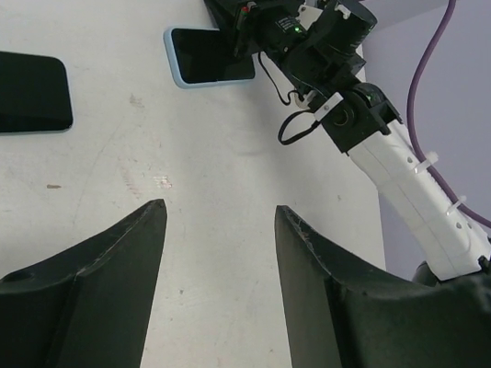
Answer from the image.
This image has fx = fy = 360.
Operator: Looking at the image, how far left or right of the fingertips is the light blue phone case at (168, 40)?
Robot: Left by 7.5 centimetres
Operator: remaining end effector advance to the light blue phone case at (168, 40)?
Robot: 31.7 centimetres
